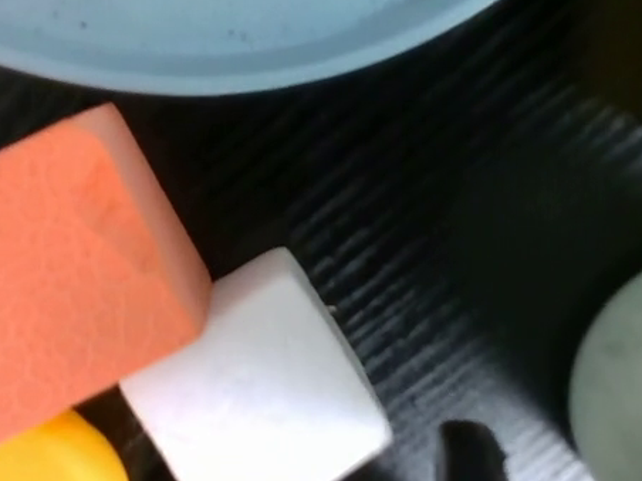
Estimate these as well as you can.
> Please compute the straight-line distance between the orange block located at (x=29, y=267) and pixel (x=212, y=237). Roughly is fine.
Approx. 4 cm
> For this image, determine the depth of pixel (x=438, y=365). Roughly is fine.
Approx. 17 cm
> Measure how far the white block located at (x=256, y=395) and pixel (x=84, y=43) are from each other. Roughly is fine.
Approx. 7 cm
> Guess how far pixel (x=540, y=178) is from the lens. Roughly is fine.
Approx. 17 cm
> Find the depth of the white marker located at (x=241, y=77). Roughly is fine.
I can't see the white marker here.
